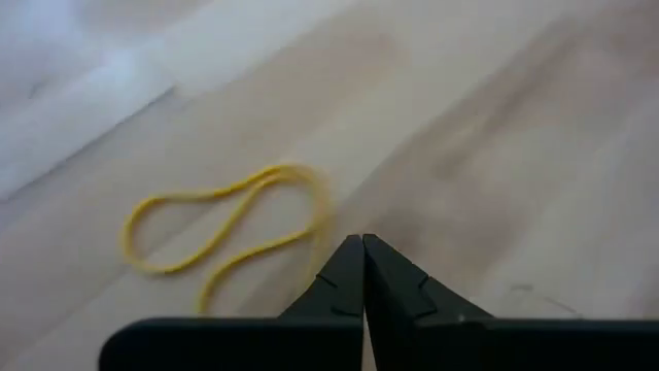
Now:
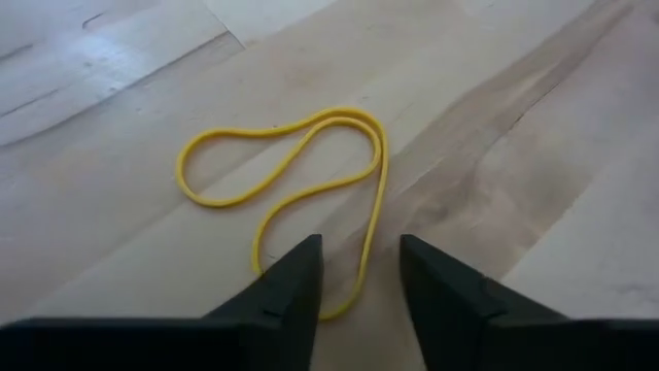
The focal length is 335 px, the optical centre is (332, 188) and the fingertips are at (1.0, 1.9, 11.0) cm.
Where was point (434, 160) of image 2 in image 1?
[376, 208]
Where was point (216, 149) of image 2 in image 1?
[161, 214]
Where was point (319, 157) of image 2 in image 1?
[262, 215]
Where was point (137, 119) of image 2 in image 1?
[82, 190]
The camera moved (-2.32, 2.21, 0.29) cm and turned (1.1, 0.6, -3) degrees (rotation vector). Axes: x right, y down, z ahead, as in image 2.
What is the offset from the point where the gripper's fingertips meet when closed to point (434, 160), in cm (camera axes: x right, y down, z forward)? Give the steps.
Same point in image 1: (376, 208)
Lens distortion: small
Without the rotation = (376, 208) rotated by (-1.1, -0.6, 3) degrees = (371, 217)
Shift in x = 371 - 434 = -63 px
Pixels from centre = 371 - 332 = 39 px
Depth = (focal length · move right - pixels from centre · move ahead) / shift = (335 · (-2.32) - 39 · 0.29) / (-63) = (-777.2 - 11.31) / (-63) = -788.51 / (-63) = 12.5 cm
Right of the camera = (x - centre x) · depth / focal length = (434 - 332) · 12.5 / 335 = 3.8 cm
Down from the camera = (y - centre y) · depth / focal length = (160 - 188) · 12.5 / 335 = -1.0 cm
Offset = (right, down, depth) - fingertips = (3.8, -1.0, 12.5) - (1.0, 1.9, 11.0) = (2.8, -2.9, 1.5) cm
Is that point where the fingertips would close? no
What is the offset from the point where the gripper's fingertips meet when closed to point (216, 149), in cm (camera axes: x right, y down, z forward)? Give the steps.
Same point in image 1: (161, 214)
Lens distortion: small
Without the rotation = (161, 214) rotated by (-1.1, -0.6, 3) degrees = (155, 211)
Shift in y = 211 - 149 = 62 px
Pixels from centre = 211 - 188 = 23 px
Depth = (focal length · move down - pixels from centre · move ahead) / shift = (335 · 2.21 - 23 · 0.29) / 62 = (740.35 - 6.67) / 62 = 733.68 / 62 = 11.8 cm
Right of the camera = (x - centre x) · depth / focal length = (216 - 332) · 11.8 / 335 = -4.1 cm
Down from the camera = (y - centre y) · depth / focal length = (149 - 188) · 11.8 / 335 = -1.4 cm
Offset = (right, down, depth) - fingertips = (-4.1, -1.4, 11.8) - (1.0, 1.9, 11.0) = (-5.1, -3.3, 0.8) cm
Is that point where the fingertips would close? no
